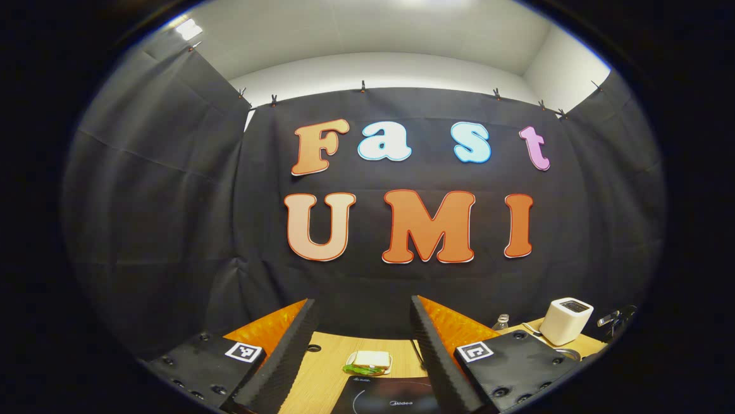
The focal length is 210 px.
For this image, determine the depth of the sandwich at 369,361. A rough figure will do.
44 cm
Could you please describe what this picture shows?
A wide-angle view from a gripper shows a wooden table with a few items on it, in front of a black curtain decorated with large colourful letters.
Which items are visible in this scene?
Large letters, black curtains, clips, two gripper jaws, a table, a black cooktop, a sandwich-like item, a white box-shaped device and a clear bottle are visible.
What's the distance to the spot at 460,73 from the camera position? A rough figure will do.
137 cm
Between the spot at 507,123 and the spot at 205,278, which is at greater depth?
The spot at 507,123
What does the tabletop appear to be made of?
Light-coloured wood.
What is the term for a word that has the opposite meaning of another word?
An antonym.
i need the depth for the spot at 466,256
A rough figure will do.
69 cm
